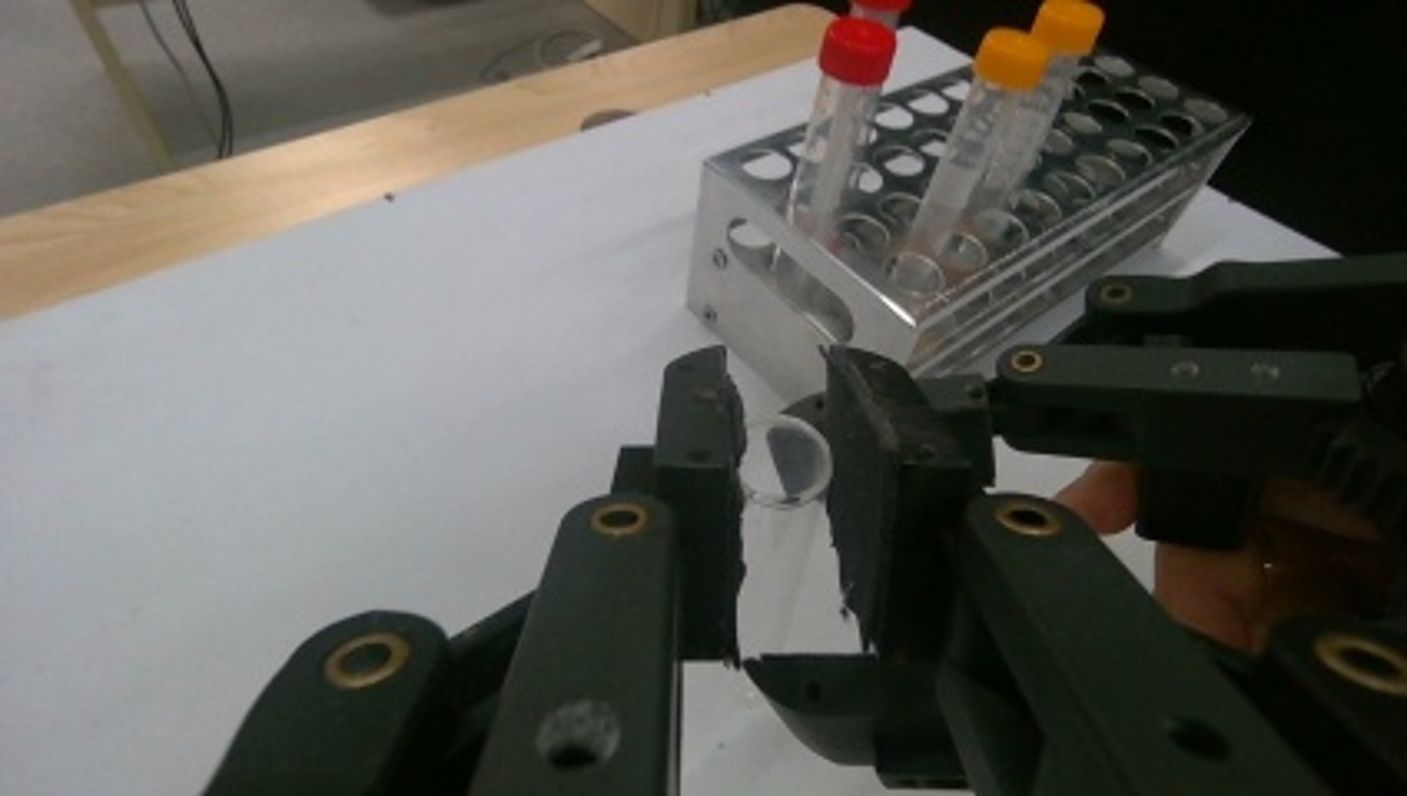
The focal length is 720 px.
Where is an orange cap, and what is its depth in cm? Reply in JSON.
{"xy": [1013, 58], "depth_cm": 21.9}
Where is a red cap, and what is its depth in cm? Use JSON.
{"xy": [861, 41], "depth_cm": 20.0}
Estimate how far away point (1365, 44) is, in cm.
66.7
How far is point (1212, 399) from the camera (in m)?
0.111
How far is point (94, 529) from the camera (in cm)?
22.5
